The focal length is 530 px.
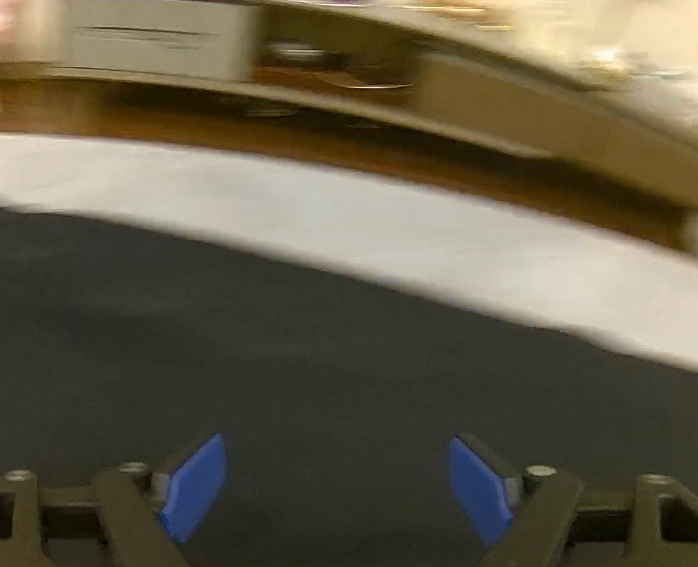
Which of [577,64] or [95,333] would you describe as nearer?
[95,333]

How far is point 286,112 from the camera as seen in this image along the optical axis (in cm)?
166.6

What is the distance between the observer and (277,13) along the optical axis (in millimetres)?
1479

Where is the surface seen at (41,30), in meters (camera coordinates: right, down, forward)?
(-1.153, -0.993, 1.588)

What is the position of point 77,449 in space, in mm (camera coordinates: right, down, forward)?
(-144, 86, 242)

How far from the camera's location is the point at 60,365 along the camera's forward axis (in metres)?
0.281

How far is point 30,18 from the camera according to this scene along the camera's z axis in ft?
5.089

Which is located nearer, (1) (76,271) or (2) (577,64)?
(1) (76,271)

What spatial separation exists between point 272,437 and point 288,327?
85 millimetres

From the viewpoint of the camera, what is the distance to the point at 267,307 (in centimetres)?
35.0

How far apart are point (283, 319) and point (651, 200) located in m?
1.818

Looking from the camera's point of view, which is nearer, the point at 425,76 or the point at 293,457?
the point at 293,457

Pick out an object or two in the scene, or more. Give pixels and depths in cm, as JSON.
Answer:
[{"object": "garment", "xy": [303, 365], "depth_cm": 31.9}]

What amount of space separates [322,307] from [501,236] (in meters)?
0.224

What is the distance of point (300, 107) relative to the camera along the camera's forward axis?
1665mm

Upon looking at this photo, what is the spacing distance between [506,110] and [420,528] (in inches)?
55.07

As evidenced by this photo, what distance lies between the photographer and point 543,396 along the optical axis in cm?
34.7

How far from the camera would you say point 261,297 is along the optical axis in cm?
35.6
